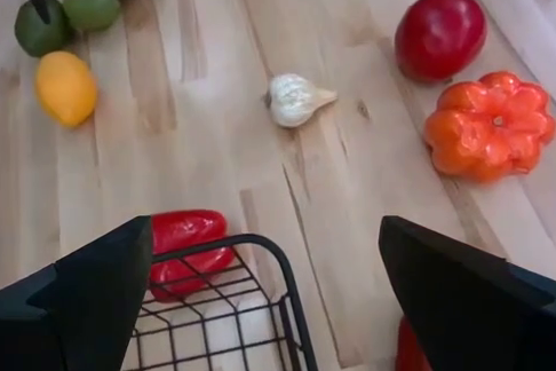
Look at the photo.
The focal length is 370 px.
After turning the picture upside down, would the red chili @ (185, 228) end up nearer the top edge than the red fruit @ (442, 28)?
=> yes
Which is horizontally closer to the image's left edge, the garlic or the red chili @ (185, 228)?
=> the red chili
If the garlic were shoved sideways into the red fruit @ (442, 28), which side of the garlic would take the hit, left or right, as the camera sees it?
=> right
Which way should the gripper drift, left or right, to bump into the red chili @ (185, 228)?
=> left
Where, left or right, would the red fruit @ (442, 28) be in a left-right mirrored copy of the picture?
=> left
